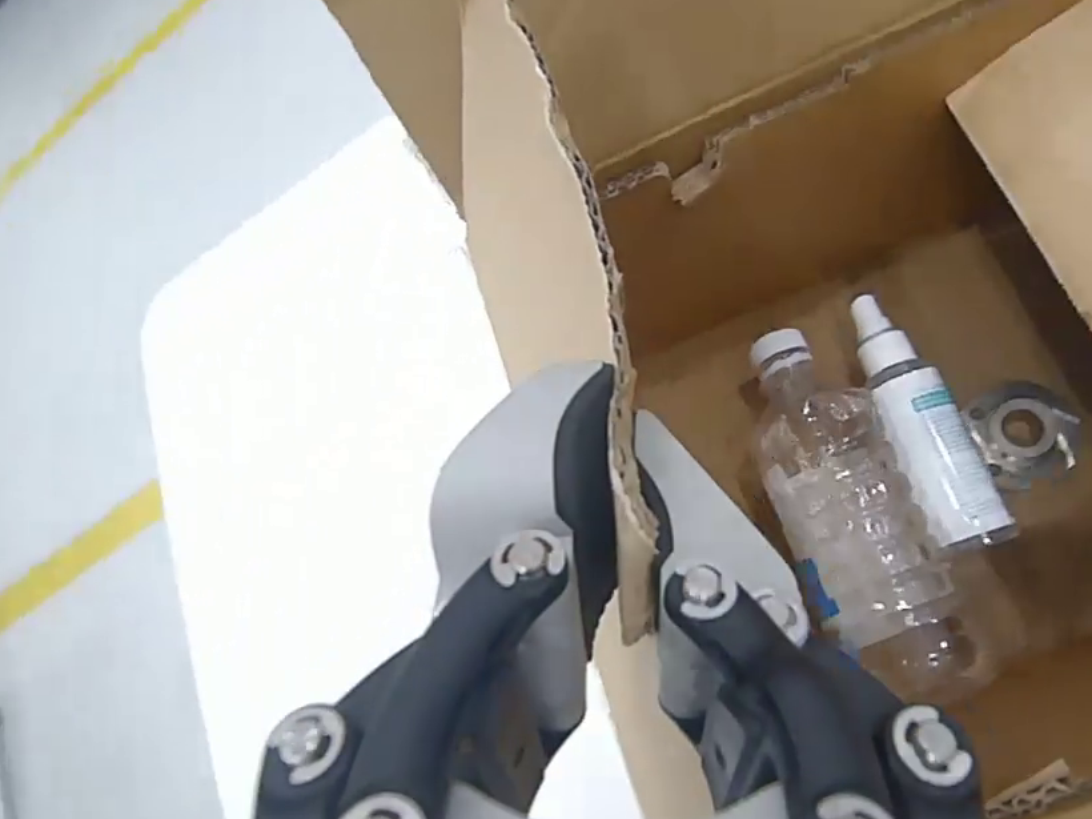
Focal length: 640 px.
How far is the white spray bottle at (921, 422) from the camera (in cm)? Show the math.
Actual size ~ 3.6 cm
Edges: (889, 439), (957, 405)
Size in the image = sqrt((957 - 889)**2 + (439 - 405)**2) = 76 px
Depth = focal length * actual size / size in the image = 640 * 3.6 / 76 = 30.3 cm
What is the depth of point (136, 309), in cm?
159.5
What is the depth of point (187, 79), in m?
1.734
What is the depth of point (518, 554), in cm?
9.1
